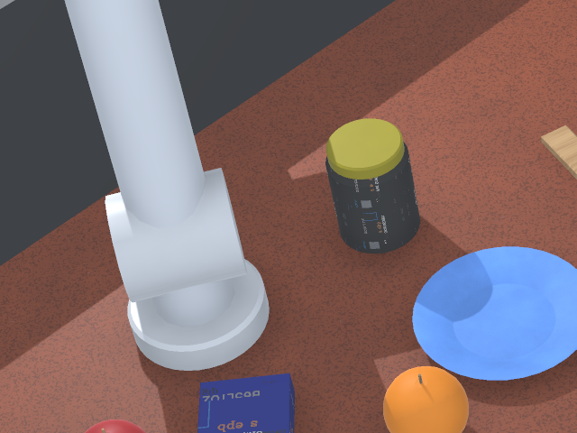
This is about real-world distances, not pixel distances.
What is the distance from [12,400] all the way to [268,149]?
1.311ft

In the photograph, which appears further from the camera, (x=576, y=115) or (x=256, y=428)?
(x=576, y=115)

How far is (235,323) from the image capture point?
1.799 m

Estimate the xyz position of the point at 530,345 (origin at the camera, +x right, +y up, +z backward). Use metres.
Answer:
(0.223, -0.118, -1.758)

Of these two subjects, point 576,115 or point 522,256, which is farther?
point 576,115

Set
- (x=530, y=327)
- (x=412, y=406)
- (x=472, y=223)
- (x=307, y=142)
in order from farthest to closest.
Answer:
(x=307, y=142)
(x=472, y=223)
(x=530, y=327)
(x=412, y=406)

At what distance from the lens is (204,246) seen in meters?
1.729

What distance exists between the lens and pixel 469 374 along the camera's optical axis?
68.02 inches

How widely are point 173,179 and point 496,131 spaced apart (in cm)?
42.6

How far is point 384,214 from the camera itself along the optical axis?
1840mm

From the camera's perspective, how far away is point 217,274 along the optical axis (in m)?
1.754

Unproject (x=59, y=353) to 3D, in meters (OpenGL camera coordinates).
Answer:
(-0.222, -0.133, -1.860)

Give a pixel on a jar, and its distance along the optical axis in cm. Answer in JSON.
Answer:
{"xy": [372, 186], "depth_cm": 181.3}

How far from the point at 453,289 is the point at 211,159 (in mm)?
345

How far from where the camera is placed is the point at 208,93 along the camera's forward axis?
2121 millimetres

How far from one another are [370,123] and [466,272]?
171 mm

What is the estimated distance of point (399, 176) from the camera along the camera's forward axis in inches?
71.76

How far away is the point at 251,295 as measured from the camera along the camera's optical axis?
5.978ft
